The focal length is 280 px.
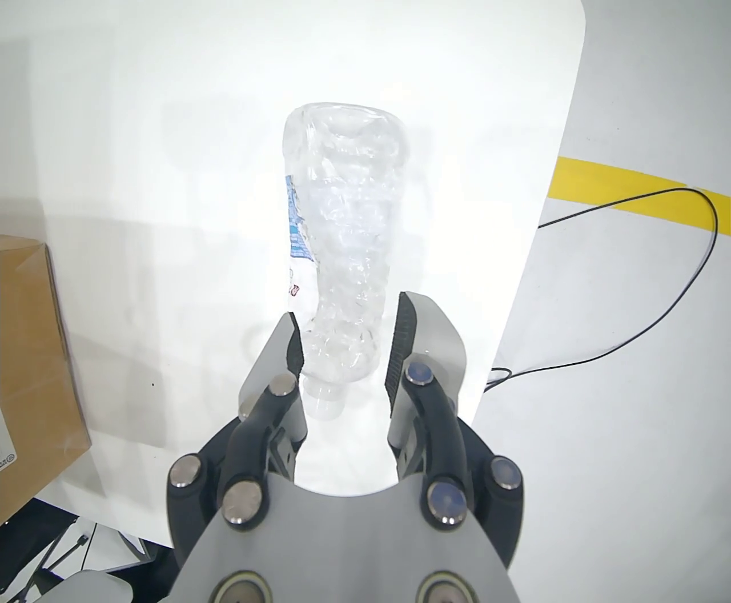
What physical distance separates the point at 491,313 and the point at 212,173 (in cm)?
21.6

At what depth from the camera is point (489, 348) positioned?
20.2 cm

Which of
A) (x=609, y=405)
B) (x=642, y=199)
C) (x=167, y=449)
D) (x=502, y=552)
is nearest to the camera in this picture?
(x=502, y=552)

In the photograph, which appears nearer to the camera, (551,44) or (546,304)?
(551,44)

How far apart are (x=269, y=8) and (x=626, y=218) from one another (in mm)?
880

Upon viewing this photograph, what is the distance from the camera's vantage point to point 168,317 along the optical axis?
22.4 centimetres

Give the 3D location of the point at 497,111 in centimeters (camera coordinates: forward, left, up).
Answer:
(15.3, -8.2, 11.2)

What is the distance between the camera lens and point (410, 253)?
0.610ft

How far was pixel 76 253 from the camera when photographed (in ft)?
0.704

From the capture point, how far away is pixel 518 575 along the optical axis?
3.415ft

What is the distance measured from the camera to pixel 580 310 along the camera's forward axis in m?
0.719

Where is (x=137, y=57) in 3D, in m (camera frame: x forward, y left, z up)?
(0.164, 0.145, 0.162)

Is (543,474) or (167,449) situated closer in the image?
(167,449)

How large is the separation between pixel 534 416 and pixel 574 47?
3.074 ft

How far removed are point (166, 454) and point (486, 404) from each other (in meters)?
0.807

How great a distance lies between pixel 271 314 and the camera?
213 mm

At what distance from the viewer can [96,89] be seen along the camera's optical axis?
0.173 metres

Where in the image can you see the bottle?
(342, 217)
